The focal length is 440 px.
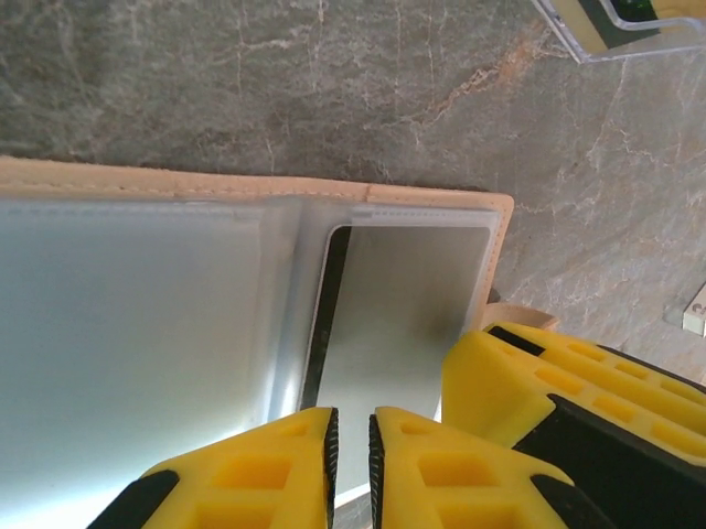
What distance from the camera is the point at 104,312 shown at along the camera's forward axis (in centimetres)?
7.6

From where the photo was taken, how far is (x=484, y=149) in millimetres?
124

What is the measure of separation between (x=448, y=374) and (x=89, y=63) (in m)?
0.108

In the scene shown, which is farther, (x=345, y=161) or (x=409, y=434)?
(x=345, y=161)

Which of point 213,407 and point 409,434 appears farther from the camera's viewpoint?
point 213,407

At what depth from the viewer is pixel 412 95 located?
0.101 m

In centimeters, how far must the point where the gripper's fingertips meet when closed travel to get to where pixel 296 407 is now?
2.3

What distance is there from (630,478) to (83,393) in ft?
0.335

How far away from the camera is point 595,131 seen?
156mm

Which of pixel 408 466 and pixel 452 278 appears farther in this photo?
pixel 452 278

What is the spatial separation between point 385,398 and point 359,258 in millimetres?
51

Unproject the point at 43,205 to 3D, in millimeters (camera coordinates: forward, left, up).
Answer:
(66, 47, 9)

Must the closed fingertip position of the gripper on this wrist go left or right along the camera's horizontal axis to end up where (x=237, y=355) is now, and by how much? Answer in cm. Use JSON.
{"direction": "left", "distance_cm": 2.5}

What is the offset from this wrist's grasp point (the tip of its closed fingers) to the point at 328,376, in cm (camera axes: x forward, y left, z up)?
(2.1, 0.6, 0.6)

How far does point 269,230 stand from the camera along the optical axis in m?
0.089

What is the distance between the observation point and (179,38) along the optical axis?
70mm

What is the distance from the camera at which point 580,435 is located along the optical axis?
8.5 cm

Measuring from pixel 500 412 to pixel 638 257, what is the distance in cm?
18.6

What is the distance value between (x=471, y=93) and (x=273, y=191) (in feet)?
0.200

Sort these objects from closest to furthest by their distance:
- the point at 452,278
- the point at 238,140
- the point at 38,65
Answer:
the point at 38,65 < the point at 238,140 < the point at 452,278

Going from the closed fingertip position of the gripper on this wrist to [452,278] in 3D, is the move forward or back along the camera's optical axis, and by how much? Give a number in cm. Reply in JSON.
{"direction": "forward", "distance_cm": 3.7}

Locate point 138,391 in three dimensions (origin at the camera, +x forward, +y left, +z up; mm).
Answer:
(85, 41, -25)

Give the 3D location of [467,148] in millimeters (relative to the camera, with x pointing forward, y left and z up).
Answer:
(119, -33, 32)

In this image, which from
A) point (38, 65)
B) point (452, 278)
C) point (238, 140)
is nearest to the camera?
point (38, 65)

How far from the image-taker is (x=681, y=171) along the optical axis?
0.220 meters

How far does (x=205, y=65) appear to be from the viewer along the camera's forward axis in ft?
0.241

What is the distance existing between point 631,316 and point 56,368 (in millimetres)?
296
